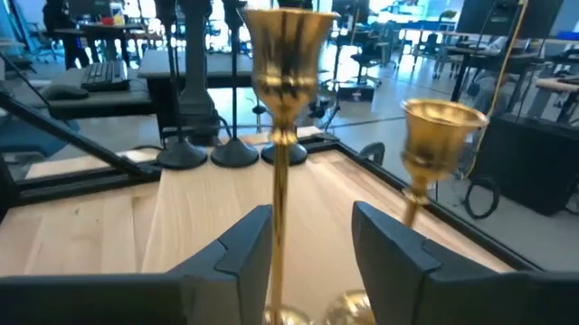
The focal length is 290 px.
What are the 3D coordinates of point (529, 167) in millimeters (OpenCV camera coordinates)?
(1761, 20, 2104)

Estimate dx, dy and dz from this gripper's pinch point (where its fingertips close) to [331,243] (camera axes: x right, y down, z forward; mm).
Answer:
(31, 56, 167)

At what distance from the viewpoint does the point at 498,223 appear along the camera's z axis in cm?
199.7

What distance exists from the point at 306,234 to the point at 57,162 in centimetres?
69.4

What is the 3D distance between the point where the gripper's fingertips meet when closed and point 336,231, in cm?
19.2

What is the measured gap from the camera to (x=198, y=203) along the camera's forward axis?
1.059 feet

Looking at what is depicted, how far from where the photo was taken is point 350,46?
4873mm

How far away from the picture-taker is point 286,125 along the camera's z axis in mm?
111

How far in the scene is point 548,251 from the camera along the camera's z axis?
1.773 m

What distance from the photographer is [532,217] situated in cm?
208.4

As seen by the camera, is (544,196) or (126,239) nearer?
(126,239)

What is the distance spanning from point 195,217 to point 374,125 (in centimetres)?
358.7

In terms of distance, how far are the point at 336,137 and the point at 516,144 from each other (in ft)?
6.550

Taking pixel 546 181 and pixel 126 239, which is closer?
pixel 126 239

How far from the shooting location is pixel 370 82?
5.130m

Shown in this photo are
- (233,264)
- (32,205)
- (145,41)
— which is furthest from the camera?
(145,41)

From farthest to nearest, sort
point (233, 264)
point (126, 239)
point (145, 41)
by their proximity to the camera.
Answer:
point (145, 41) > point (126, 239) > point (233, 264)

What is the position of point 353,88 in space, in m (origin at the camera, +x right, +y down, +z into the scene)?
(1.037, -1.202, 4.582)

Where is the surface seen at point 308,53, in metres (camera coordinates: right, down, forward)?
(0.007, -0.037, 0.098)

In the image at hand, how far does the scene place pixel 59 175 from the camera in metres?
0.610

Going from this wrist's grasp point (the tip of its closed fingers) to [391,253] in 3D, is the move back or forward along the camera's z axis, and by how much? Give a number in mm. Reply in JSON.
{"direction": "back", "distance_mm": 35}

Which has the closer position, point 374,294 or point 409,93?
point 374,294

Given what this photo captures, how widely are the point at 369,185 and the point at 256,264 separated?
2.062ft

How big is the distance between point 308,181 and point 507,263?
0.366 metres

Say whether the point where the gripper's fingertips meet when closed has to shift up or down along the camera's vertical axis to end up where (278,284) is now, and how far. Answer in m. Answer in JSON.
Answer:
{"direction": "down", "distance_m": 0.045}

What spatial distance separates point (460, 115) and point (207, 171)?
316mm

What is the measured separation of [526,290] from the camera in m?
0.038
